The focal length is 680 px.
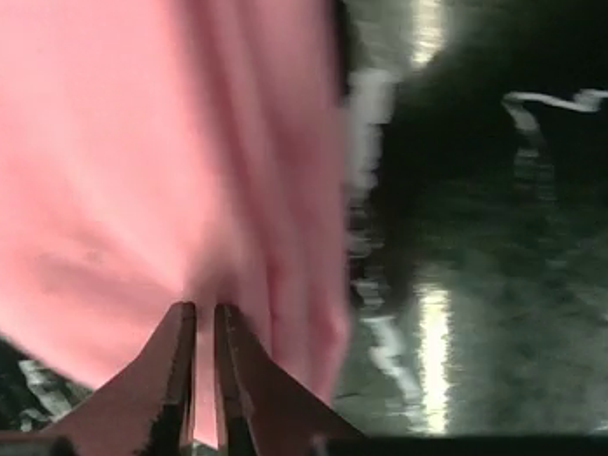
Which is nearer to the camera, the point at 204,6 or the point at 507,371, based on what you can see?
the point at 204,6

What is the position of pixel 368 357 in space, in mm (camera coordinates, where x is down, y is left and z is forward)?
(32, -15, 171)

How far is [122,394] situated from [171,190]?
0.05 metres

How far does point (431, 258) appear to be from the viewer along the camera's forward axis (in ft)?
0.46

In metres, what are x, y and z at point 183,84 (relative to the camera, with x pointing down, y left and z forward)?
(-0.026, 0.021, 0.119)

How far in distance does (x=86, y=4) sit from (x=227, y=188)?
45 mm

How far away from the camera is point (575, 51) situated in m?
0.10

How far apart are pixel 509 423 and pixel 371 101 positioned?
3.16 inches

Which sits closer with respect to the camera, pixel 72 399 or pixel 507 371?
pixel 507 371

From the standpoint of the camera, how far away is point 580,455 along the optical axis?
1.41 inches

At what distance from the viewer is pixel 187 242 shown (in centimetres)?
13.9

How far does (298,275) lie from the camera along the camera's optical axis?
0.14m

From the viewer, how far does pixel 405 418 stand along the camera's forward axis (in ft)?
0.58

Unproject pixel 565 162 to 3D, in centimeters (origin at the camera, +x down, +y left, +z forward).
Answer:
(-1.0, -4.1, 11.5)

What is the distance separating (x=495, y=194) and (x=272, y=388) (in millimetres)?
56

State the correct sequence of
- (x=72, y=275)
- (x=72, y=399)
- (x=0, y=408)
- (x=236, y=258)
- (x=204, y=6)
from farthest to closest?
(x=0, y=408) → (x=72, y=399) → (x=72, y=275) → (x=236, y=258) → (x=204, y=6)

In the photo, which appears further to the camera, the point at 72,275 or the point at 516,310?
the point at 72,275

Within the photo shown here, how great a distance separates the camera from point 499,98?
0.375 feet

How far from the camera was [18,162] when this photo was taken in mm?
166

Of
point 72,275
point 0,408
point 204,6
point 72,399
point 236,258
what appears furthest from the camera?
point 0,408

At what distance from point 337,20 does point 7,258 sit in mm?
127

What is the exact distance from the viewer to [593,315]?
0.425 ft

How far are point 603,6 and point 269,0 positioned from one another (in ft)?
0.16
